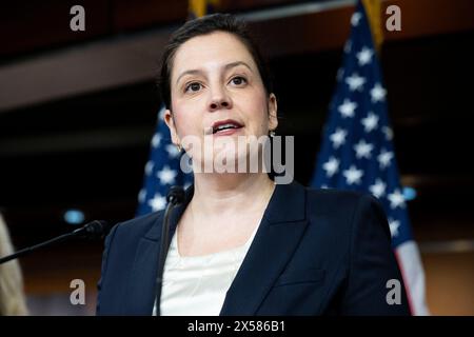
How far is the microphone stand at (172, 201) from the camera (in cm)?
216.9
